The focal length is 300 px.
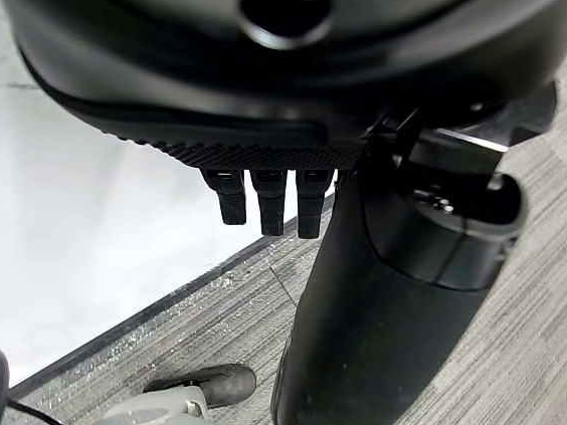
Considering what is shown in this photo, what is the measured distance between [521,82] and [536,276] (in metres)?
0.89

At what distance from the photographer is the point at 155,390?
1.702 feet

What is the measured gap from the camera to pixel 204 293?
0.56 m

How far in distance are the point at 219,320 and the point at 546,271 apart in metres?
0.78

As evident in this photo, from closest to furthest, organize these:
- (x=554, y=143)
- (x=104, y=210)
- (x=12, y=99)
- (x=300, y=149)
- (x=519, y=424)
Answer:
(x=300, y=149), (x=12, y=99), (x=104, y=210), (x=519, y=424), (x=554, y=143)

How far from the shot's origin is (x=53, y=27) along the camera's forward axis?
49 mm

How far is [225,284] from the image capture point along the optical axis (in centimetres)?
57.7

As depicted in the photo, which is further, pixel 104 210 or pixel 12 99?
pixel 104 210

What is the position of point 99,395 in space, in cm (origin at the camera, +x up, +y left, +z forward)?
(-29.8, 29.9, 50.3)

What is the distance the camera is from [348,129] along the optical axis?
6.3cm

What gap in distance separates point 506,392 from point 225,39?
33.89 inches

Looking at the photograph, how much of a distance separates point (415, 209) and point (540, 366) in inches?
35.30

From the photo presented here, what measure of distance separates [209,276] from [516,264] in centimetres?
70.7

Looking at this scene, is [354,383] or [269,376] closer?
[354,383]

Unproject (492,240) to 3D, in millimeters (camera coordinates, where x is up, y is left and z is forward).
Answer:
(-5, -34, 48)

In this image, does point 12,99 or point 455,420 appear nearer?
point 12,99

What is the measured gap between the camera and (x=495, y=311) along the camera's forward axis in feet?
2.17

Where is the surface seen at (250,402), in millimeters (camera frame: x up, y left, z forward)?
(-339, 58, 538)

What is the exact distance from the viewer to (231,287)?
1.897ft

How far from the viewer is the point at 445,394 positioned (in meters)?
0.60

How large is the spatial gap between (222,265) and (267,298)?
0.354ft

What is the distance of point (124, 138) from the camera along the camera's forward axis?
73 millimetres

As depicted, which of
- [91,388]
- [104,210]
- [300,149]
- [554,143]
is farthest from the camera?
[554,143]
